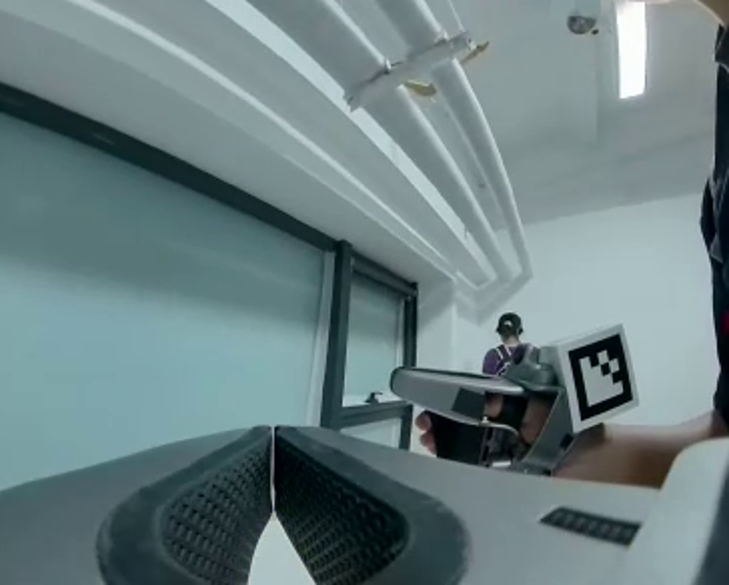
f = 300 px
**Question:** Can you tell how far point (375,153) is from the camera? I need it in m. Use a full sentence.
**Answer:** Relative to the camera, point (375,153) sits at a depth of 1.26 meters.

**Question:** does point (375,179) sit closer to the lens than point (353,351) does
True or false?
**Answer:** True

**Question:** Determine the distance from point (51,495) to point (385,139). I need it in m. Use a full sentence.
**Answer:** A straight line from point (51,495) to point (385,139) would be 1.43 meters long.

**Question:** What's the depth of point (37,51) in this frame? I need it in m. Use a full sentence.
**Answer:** As far as I can tell, point (37,51) is 0.31 meters from the camera.

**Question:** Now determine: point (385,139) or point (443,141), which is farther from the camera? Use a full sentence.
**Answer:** Between point (385,139) and point (443,141), the greater distance from the camera belongs to point (443,141).

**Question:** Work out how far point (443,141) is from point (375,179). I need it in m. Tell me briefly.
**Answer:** As the crow flies, point (443,141) to point (375,179) is 1.28 meters.

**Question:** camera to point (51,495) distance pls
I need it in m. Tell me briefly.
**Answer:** Point (51,495) appears at a camera distance of 0.04 meters.

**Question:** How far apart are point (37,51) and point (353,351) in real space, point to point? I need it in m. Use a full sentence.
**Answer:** The segment joining point (37,51) and point (353,351) has a length of 1.85 meters.

